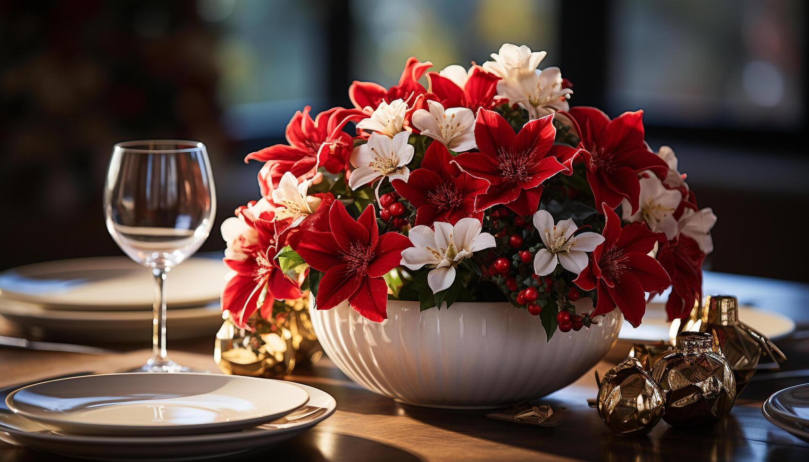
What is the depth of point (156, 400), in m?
1.63
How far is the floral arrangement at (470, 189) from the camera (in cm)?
166.2
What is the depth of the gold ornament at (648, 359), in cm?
174.0
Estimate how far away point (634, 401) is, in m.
1.63
